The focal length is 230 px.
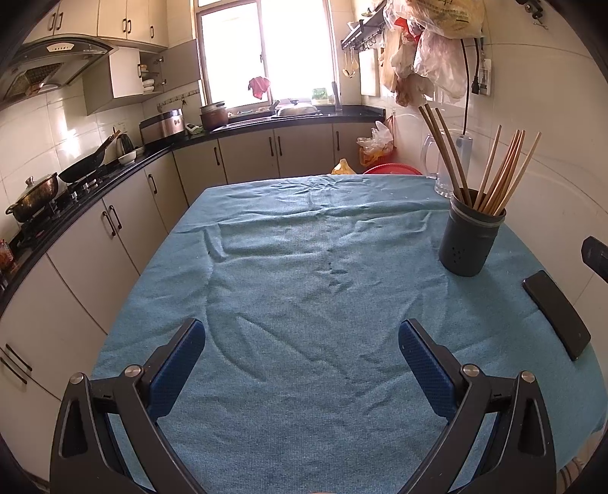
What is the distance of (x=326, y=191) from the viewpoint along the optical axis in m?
0.498

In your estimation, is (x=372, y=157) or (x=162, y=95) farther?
(x=162, y=95)

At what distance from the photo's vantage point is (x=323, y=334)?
22.8cm

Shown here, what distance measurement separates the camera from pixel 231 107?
1705 mm

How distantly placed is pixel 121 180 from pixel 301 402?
1232 millimetres

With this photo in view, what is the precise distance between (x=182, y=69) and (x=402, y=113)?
71.25 inches

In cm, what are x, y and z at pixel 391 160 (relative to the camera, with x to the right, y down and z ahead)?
(53.0, -54.6, 123.1)

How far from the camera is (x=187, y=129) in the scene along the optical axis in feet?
5.221

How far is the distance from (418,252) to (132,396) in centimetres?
35.5

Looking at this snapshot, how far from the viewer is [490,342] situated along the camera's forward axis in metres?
0.182

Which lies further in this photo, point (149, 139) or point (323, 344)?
point (149, 139)

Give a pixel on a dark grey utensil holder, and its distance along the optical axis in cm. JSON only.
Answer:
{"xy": [470, 239], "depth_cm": 23.4}

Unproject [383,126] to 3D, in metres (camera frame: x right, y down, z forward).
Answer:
(0.439, -0.680, 1.072)

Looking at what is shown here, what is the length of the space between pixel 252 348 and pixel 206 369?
53 mm

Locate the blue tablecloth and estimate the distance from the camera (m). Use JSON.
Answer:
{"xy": [304, 274], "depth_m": 0.300}

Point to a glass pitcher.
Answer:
[442, 167]

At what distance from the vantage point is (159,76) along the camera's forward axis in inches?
52.19

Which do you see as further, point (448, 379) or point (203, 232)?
point (203, 232)

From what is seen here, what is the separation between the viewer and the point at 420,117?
815 mm

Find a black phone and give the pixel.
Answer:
(556, 319)

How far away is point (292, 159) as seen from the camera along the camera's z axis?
56.08 inches
